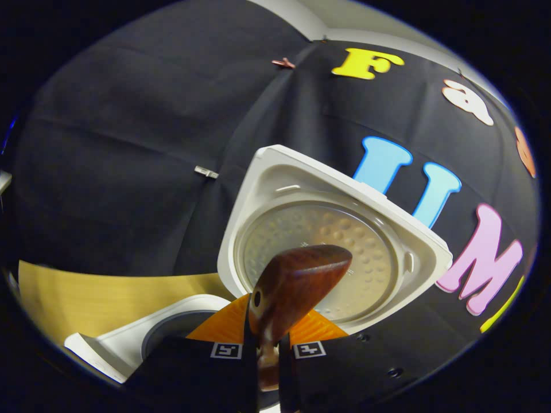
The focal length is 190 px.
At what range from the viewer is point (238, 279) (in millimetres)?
239

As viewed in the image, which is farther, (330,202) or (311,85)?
(311,85)

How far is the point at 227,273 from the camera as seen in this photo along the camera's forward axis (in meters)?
0.24

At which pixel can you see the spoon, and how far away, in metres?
(298, 279), 0.061 metres

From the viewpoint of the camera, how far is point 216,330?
7.6 centimetres

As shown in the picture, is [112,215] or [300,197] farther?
[112,215]

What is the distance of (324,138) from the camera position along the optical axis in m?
0.51

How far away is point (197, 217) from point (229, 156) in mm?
297

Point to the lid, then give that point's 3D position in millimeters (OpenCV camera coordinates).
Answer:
(373, 264), at (107, 69, 171)

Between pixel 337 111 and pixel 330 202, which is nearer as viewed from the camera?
pixel 330 202

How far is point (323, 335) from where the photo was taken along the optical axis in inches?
2.93

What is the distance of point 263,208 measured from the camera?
0.645ft

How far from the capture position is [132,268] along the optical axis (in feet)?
2.45

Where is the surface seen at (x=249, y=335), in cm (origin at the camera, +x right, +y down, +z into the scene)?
(-1.2, 7.7, 7.4)

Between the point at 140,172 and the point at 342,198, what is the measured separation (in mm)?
791

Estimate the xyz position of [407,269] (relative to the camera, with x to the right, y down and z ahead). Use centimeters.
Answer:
(14.2, 7.4, 14.9)

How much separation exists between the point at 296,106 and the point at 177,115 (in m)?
0.47

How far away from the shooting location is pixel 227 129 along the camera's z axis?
648mm

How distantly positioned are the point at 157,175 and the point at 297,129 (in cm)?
59.8
